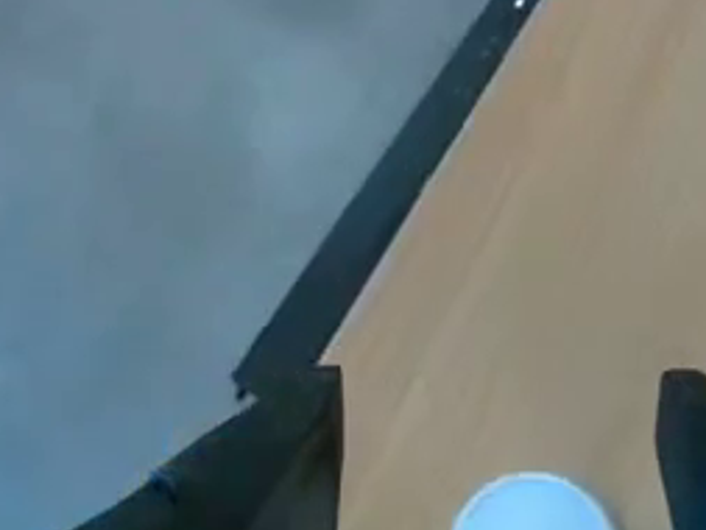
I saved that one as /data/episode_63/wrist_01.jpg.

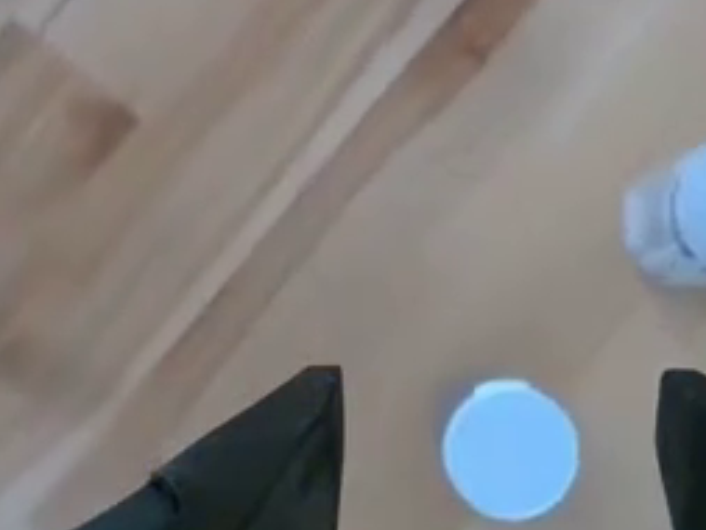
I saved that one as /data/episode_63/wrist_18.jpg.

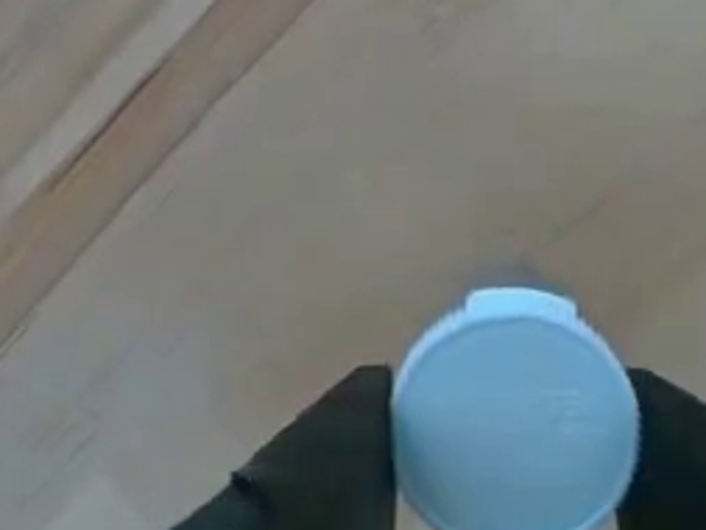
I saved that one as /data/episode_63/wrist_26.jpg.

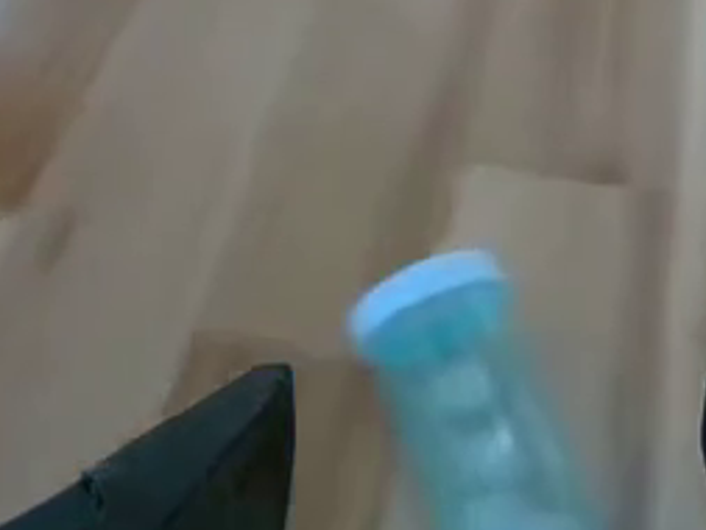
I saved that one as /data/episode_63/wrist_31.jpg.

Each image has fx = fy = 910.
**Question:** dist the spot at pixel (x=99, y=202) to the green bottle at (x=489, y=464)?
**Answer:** 0.100 m

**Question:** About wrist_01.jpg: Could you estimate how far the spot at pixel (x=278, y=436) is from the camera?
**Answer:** 0.084 m

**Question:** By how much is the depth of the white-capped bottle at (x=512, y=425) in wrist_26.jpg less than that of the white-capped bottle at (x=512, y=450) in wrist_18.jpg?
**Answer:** 0.091 m

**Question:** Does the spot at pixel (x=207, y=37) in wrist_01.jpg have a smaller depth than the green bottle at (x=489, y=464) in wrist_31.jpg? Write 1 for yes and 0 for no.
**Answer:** 0

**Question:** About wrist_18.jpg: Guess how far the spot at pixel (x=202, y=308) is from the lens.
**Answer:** 0.246 m

